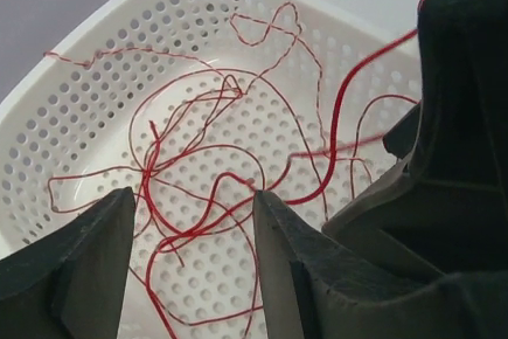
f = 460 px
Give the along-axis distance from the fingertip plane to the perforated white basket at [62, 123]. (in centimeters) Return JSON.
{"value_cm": 14.3}
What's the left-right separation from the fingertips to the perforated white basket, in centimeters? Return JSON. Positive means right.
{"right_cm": -10.1}
